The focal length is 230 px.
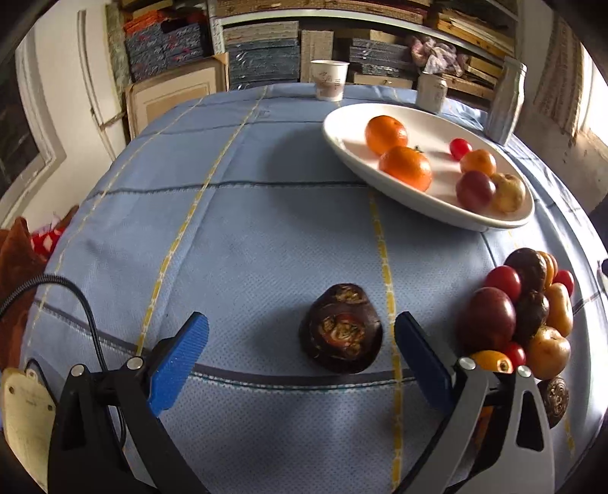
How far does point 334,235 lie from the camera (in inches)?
6.66

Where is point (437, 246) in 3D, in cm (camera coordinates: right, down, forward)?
(10.7, -0.3, 16.0)

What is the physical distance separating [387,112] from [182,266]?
323mm

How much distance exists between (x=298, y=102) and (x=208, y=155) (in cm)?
23.7

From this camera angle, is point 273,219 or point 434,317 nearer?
point 434,317

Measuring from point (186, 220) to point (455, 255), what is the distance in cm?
22.3

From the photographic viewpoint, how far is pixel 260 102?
393 millimetres

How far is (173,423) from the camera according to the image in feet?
0.288

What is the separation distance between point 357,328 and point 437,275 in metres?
0.086

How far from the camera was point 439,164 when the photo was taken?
22.8cm

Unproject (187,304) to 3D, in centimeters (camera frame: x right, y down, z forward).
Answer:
(-7.3, 3.5, 13.6)

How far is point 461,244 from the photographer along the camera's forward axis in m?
0.160

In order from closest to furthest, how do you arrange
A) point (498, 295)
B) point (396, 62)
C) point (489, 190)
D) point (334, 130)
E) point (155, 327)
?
1. point (498, 295)
2. point (155, 327)
3. point (489, 190)
4. point (334, 130)
5. point (396, 62)

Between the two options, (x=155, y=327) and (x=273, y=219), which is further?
(x=273, y=219)

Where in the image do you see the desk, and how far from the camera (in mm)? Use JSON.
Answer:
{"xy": [235, 235], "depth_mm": 171}

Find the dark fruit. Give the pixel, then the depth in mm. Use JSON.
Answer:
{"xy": [340, 334], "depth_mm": 100}

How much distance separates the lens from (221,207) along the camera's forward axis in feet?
0.628

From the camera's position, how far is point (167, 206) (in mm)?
196

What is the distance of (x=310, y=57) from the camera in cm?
93.3
